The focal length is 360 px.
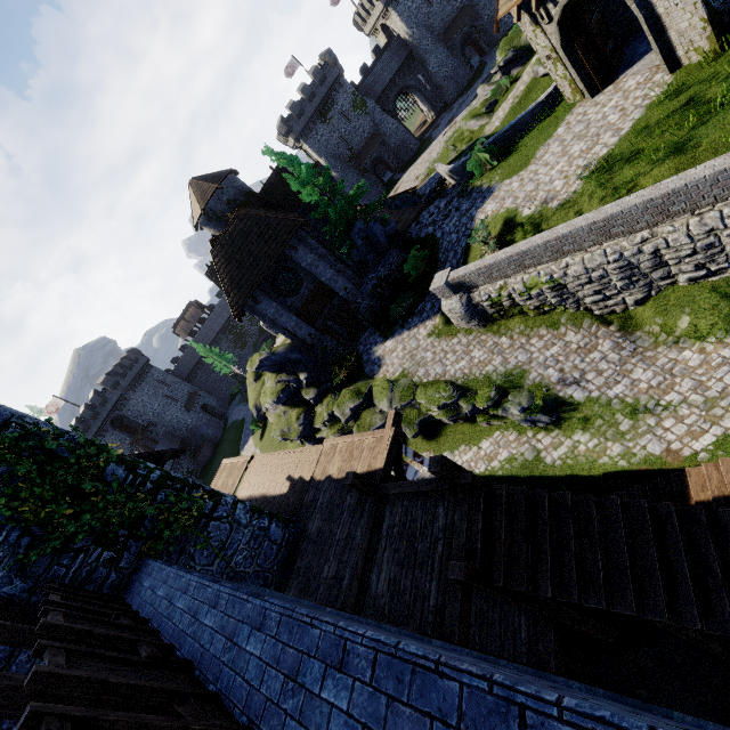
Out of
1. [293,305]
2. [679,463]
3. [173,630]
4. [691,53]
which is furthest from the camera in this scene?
[293,305]

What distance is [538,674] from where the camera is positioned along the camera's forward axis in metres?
3.88

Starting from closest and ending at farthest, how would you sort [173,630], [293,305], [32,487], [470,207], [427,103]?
[173,630] < [32,487] < [470,207] < [293,305] < [427,103]

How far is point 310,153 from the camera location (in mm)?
54938

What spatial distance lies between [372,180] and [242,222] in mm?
39962

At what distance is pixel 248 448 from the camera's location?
132 ft

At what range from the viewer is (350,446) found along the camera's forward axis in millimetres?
12297

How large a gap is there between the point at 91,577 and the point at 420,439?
13821mm

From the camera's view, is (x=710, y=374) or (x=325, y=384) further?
(x=325, y=384)

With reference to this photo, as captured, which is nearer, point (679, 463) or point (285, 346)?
point (679, 463)

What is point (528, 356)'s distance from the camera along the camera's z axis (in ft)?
49.6

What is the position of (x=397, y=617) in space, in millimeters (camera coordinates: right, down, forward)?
(663, 5151, 7441)

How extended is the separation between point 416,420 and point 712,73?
51.1 ft

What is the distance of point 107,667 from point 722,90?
17.1 metres

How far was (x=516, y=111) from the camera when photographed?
25781 millimetres

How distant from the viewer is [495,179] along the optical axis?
1816cm

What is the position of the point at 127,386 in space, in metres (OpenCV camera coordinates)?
(-32.66, 2.90, 50.12)

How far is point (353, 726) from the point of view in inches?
96.7

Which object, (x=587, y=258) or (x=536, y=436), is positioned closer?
(x=587, y=258)

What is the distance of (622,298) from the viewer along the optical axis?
12758 millimetres

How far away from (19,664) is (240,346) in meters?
59.9

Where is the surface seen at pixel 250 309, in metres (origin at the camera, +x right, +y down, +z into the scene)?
(-7.16, -3.46, 22.80)

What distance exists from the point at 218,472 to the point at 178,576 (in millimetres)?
17609
